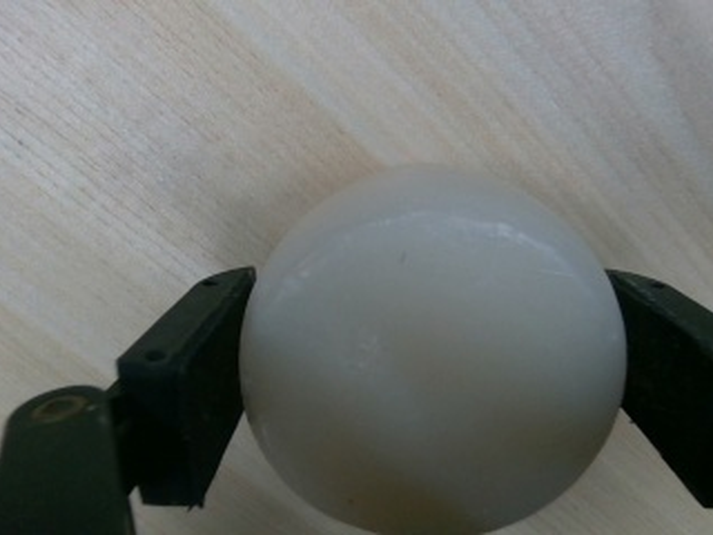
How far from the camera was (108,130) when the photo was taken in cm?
10.3

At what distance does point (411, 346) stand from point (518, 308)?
1.7 cm

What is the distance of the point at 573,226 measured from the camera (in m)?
0.105

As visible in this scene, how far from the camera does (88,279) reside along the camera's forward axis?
11.4 cm

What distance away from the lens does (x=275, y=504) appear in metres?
0.132

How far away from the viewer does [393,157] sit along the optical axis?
102 mm

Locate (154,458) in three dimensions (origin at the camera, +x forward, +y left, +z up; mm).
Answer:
(69, 28, -27)

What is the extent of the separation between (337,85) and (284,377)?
0.193 ft

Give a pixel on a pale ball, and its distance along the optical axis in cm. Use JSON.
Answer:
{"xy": [433, 344], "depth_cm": 7.1}

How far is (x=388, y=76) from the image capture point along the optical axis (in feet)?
0.320

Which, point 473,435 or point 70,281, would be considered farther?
point 70,281

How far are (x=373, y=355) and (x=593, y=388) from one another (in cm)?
3.5

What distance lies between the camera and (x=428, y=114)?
9.9 cm

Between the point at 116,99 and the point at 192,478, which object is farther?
the point at 116,99

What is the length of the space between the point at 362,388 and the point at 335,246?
2.2cm

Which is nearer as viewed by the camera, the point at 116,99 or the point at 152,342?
the point at 152,342

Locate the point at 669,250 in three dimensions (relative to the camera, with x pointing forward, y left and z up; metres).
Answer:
(0.106, -0.071, 0.004)

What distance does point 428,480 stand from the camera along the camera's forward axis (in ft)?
0.254
